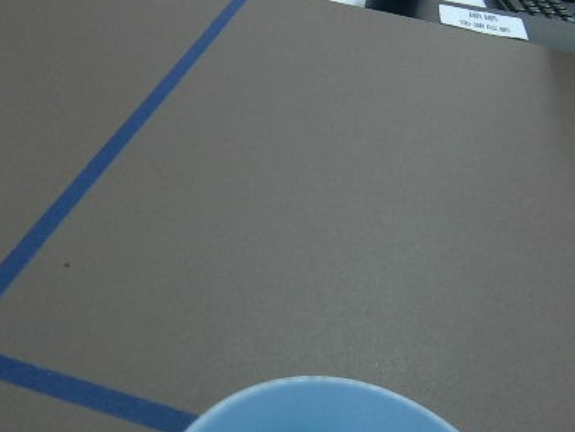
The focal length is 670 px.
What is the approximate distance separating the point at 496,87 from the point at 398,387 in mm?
273

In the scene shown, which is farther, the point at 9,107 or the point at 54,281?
the point at 9,107

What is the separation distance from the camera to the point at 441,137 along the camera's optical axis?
403 mm

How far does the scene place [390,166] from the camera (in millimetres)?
373

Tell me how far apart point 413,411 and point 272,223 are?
168mm

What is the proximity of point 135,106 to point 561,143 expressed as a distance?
257mm

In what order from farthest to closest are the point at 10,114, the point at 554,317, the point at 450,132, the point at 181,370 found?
1. the point at 450,132
2. the point at 10,114
3. the point at 554,317
4. the point at 181,370

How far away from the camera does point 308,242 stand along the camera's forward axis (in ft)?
1.035

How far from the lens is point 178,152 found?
1.173ft

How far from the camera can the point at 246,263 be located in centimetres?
29.9

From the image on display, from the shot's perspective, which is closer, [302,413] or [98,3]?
[302,413]

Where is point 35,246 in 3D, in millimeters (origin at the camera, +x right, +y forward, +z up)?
(-112, 291, -13)

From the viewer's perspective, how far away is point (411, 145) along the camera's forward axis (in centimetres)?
39.3

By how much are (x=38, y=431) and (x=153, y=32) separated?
31.2cm

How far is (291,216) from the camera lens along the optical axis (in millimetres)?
329

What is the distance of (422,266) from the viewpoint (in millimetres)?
313

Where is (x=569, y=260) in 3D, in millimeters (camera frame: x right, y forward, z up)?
(137, 330, -22)

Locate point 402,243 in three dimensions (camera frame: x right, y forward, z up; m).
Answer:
(0.055, 0.324, -0.013)

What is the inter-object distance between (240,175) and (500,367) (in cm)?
15.8

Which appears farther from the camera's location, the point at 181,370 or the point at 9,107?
the point at 9,107

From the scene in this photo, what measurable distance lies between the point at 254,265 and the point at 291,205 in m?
0.048

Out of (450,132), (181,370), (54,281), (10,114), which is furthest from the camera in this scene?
(450,132)

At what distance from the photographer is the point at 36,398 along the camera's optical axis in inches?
9.14
